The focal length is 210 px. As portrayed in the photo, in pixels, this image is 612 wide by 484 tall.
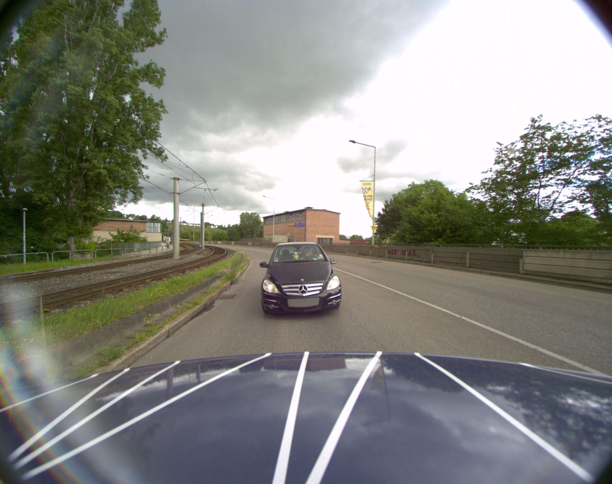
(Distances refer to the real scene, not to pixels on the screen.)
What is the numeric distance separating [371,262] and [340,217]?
4108 centimetres

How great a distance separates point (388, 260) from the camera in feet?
50.2

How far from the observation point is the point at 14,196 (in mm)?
17371

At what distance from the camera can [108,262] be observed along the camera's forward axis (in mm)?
15583

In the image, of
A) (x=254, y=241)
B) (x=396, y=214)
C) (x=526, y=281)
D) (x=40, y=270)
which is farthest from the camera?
(x=254, y=241)

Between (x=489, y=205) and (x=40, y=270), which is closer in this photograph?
(x=40, y=270)

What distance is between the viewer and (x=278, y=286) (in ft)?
14.6

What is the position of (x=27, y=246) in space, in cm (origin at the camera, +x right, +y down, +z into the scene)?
(-2006, 18, 1539)

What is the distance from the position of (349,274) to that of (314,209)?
136ft

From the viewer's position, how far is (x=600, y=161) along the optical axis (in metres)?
11.8

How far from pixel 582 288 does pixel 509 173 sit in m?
11.7

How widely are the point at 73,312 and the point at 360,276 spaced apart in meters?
9.35

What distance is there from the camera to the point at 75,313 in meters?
5.09

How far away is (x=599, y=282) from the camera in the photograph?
5898mm

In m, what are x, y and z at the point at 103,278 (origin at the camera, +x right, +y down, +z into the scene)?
(-9.29, 1.57, 9.81)

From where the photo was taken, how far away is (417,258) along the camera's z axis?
1306 centimetres

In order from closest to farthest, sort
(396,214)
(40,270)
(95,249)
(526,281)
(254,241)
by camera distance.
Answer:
(526,281) → (40,270) → (95,249) → (396,214) → (254,241)

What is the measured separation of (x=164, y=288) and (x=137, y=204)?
20.7m

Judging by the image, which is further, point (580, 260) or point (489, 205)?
point (489, 205)

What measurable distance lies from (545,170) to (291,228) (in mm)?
46122

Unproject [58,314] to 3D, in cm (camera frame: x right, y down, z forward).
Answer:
(-578, 163, 500)

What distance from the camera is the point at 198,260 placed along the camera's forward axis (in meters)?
18.1

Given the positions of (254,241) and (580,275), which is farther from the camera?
(254,241)
